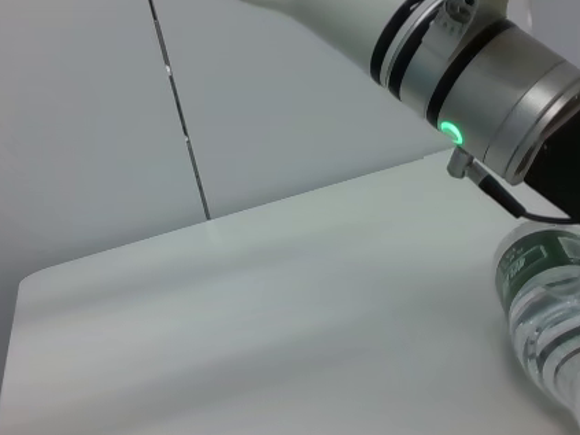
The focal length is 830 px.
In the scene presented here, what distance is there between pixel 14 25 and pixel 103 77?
95 mm

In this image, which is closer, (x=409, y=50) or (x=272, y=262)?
(x=409, y=50)

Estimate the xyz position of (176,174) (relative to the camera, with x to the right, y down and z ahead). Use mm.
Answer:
(-120, -45, 875)

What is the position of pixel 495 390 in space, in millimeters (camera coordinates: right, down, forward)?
(107, 90, 436)

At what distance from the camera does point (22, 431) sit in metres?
0.52

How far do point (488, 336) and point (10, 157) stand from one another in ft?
1.75

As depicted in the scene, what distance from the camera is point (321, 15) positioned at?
0.40 m

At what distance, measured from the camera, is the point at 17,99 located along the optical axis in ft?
2.68

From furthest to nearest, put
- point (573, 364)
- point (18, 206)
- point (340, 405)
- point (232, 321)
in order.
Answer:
point (18, 206) > point (232, 321) > point (340, 405) > point (573, 364)

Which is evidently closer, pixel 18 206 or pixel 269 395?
pixel 269 395

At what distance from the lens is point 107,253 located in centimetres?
84.5

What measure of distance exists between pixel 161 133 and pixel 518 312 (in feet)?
1.73

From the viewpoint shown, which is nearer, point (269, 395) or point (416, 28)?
point (416, 28)

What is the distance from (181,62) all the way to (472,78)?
0.53m

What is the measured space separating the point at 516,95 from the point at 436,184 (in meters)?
0.48

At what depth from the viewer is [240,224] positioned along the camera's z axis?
0.84 metres

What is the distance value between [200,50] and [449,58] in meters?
0.52

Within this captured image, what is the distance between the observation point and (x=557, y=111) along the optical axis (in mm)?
344

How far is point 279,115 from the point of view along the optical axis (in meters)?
0.89

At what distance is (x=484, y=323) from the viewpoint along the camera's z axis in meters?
0.51

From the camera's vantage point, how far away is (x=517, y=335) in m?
0.41

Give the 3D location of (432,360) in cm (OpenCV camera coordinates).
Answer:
(8.2, 8.2, 48.3)

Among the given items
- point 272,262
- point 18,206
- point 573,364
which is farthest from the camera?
point 18,206
